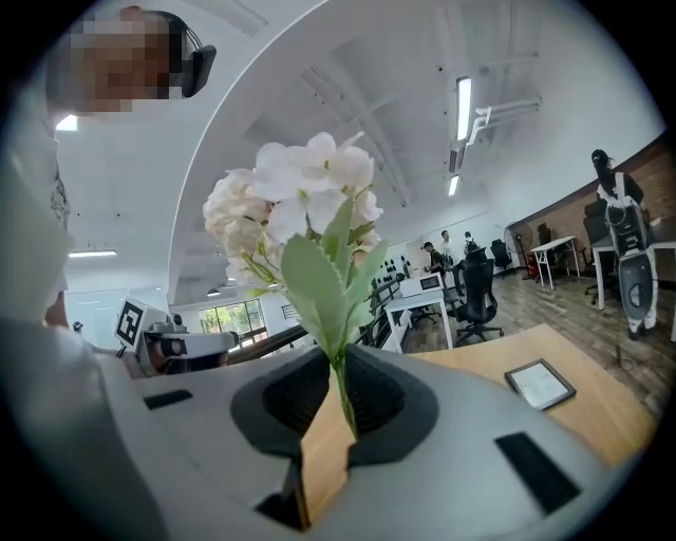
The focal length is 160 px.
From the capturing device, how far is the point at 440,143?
2.470 metres

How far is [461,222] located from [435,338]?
4.262m

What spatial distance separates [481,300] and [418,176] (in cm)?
376.0

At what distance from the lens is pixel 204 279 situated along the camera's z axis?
217.42 inches

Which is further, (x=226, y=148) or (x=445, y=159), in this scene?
(x=445, y=159)

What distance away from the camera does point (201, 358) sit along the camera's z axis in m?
0.171

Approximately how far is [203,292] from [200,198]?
4.847 meters

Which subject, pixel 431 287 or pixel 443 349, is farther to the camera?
pixel 431 287

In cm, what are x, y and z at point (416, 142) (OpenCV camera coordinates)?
(154.7, -246.3, 244.3)

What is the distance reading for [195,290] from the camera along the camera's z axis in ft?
17.439

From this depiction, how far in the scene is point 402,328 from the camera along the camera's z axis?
2751mm

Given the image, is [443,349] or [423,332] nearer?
[443,349]

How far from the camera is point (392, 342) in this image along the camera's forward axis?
2142 millimetres

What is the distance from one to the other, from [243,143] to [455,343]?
4001 mm

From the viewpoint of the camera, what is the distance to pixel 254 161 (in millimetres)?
2177

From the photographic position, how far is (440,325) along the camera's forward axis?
7.983ft

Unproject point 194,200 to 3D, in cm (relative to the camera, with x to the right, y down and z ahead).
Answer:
(-279.8, -133.5, 236.8)

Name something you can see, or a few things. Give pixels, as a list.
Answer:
- blooms (301,206)
- stem (346,406)
